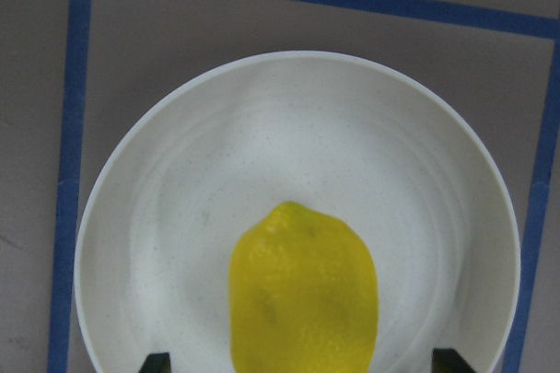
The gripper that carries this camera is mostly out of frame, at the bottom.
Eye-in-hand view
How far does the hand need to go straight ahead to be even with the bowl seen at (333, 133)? 5.2 cm more.
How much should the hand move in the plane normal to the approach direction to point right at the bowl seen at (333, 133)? It's 2.0 cm to the right and 8.7 cm up.
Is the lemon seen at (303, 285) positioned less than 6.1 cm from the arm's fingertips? Yep.
